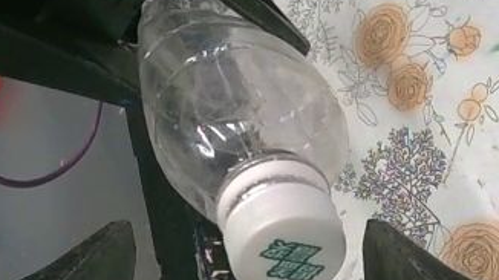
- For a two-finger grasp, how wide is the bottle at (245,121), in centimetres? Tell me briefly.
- A gripper closing on the bottle at (245,121) needs an opening of about 5.8 centimetres.
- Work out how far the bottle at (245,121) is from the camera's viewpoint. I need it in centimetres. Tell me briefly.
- The bottle at (245,121) is at a depth of 17.1 centimetres.
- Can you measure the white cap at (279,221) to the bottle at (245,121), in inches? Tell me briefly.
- As the crow flies, the white cap at (279,221) to the bottle at (245,121) is 1.6 inches.
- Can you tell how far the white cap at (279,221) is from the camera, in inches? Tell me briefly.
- The distance from the camera to the white cap at (279,221) is 5.6 inches.
